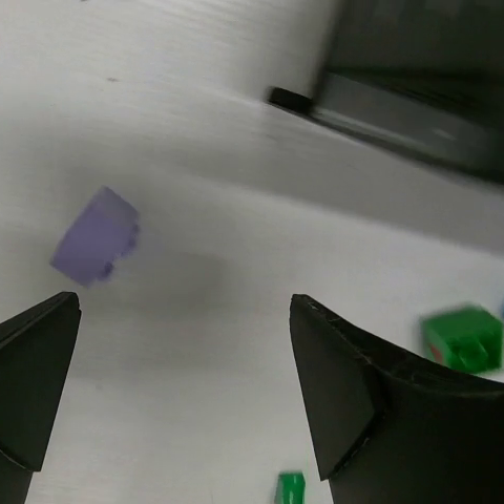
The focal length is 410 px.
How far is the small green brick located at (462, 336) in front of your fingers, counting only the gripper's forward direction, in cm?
Around 2.1 cm to go.
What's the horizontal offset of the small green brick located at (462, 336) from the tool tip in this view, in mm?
I'd say 143 mm to the right.
